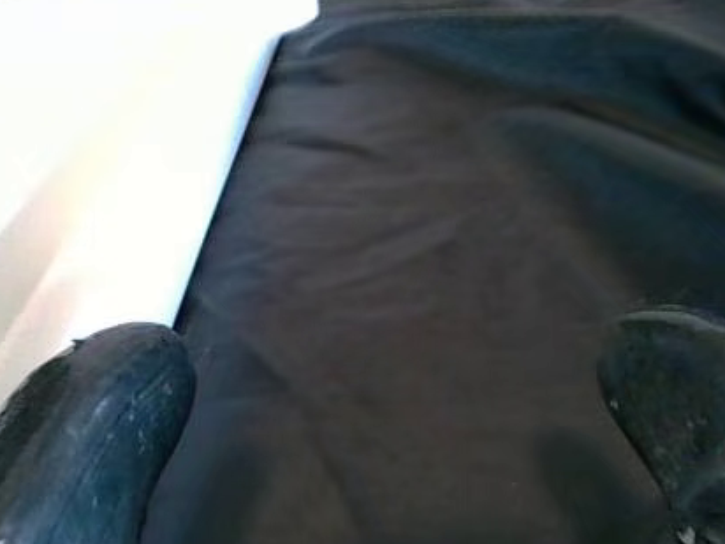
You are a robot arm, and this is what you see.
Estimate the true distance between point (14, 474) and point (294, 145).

I get 24.2 cm.

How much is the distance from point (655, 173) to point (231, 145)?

Best guess: 15.4 cm.

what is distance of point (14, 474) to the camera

Roughly 6.3 cm from the viewpoint.

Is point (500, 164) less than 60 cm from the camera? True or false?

True

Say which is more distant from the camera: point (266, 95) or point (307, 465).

It would be point (266, 95).

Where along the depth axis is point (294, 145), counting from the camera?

That's 29.4 cm.

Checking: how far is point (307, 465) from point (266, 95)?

Around 21.6 cm.

